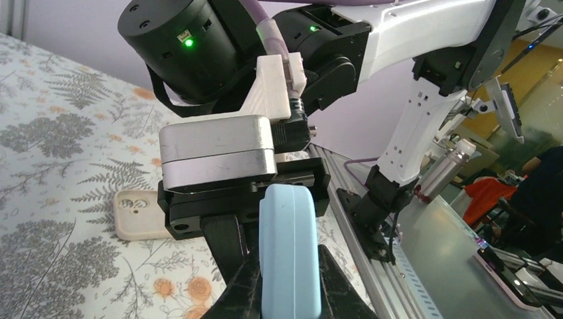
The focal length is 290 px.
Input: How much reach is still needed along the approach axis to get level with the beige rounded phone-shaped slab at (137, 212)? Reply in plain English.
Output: To be level with the beige rounded phone-shaped slab at (137, 212), the gripper must still advance 8.9 in.
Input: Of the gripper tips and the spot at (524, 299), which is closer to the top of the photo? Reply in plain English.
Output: The gripper tips are closer to the top edge than the spot at (524, 299).
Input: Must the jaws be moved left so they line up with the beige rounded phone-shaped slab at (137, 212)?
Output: Yes.
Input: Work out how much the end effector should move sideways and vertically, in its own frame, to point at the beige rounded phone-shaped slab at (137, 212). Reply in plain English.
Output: To center the beige rounded phone-shaped slab at (137, 212) on the tool axis, the gripper moves 7.5 in to the left and 5.7 in down.
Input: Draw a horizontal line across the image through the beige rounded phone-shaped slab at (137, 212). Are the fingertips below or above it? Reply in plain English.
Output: The fingertips appear below the beige rounded phone-shaped slab at (137, 212) in the image.
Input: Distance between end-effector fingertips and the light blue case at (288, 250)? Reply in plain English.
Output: Measured at the fingertips, my distance to the light blue case at (288, 250) is 0.9 in.
